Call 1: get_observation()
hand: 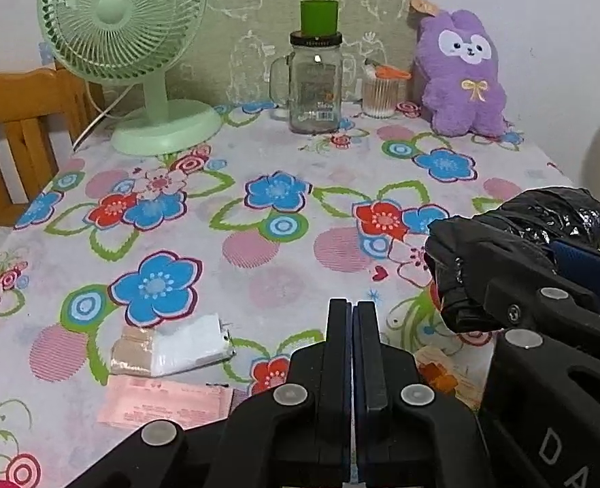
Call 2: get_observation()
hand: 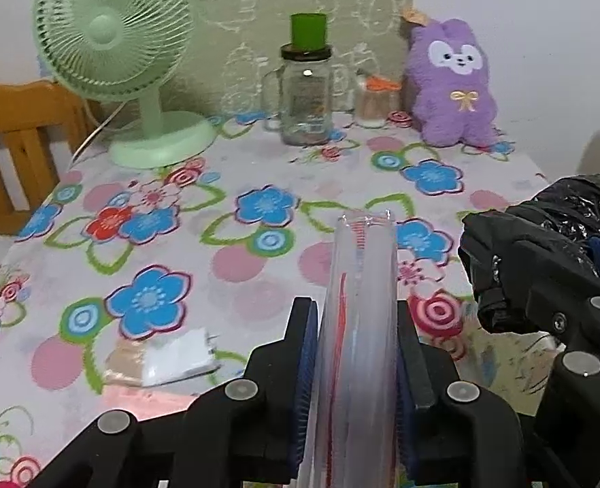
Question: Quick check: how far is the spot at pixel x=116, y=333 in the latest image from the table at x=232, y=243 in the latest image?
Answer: Around 153 mm.

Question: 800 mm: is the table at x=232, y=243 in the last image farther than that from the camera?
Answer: No.

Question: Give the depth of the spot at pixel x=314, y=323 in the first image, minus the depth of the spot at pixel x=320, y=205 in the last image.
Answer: -160 mm.

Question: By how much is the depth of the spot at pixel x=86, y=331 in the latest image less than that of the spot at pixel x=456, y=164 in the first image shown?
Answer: 168 mm.

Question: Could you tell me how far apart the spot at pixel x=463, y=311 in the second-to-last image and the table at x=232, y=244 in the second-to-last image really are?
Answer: Around 287 mm.

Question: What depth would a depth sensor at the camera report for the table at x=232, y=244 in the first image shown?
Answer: Around 392 mm.

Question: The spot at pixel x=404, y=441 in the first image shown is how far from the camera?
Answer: Around 70 mm.

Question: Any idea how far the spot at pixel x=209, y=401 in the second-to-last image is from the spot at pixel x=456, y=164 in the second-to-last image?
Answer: Around 415 mm.

